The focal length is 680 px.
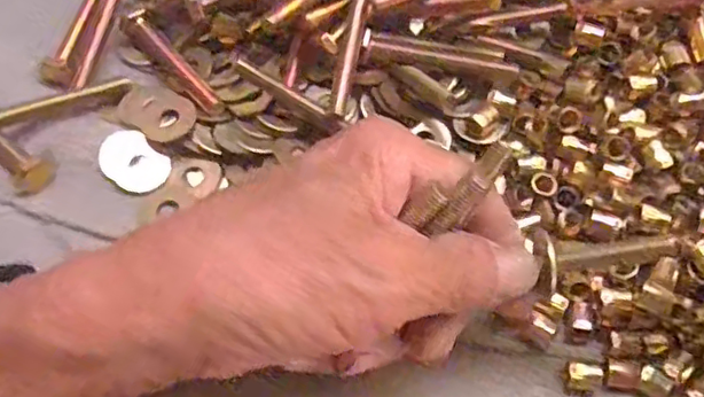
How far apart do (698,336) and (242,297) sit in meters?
0.162

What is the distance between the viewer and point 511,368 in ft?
0.766

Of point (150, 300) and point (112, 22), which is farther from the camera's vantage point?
point (112, 22)

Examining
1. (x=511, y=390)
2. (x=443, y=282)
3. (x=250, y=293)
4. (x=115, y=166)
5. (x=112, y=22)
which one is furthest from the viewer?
(x=112, y=22)

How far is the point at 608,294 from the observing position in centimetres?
23.3

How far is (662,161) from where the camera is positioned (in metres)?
0.247

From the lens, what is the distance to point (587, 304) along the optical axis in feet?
0.783

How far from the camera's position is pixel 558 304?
239 mm

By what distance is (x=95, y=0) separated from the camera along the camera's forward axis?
0.295 meters

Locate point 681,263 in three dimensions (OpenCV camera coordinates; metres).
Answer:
(0.116, 0.023, 0.236)

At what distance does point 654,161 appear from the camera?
248mm

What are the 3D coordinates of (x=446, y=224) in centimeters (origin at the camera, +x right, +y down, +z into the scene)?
(2.7, 0.7, 19.6)

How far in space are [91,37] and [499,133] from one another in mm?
173

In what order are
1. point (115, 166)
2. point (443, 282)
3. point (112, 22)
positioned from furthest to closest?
point (112, 22) > point (115, 166) > point (443, 282)

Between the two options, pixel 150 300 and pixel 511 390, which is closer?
pixel 150 300

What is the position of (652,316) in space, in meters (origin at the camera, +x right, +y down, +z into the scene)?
(0.106, 0.041, 0.237)

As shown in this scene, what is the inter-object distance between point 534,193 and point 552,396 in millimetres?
74

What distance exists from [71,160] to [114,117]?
2.3 centimetres

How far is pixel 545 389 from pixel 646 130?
0.102 meters

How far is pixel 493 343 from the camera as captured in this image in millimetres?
235

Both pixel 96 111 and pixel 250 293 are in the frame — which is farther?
pixel 96 111

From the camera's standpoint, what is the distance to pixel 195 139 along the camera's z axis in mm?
265

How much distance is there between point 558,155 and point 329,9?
10.7 centimetres
